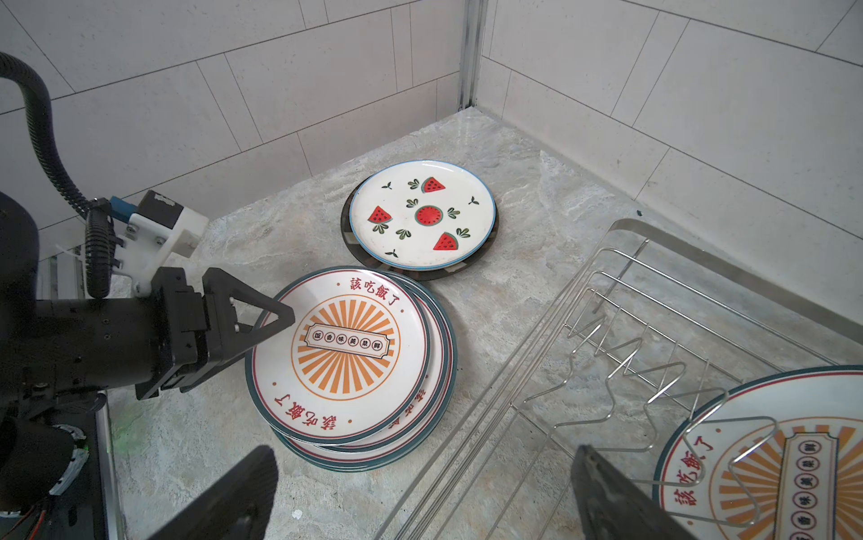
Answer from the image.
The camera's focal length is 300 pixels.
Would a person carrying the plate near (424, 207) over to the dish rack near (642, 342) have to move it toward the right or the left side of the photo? Right.
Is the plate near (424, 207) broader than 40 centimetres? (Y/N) N.
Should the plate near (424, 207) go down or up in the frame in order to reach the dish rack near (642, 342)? Down.
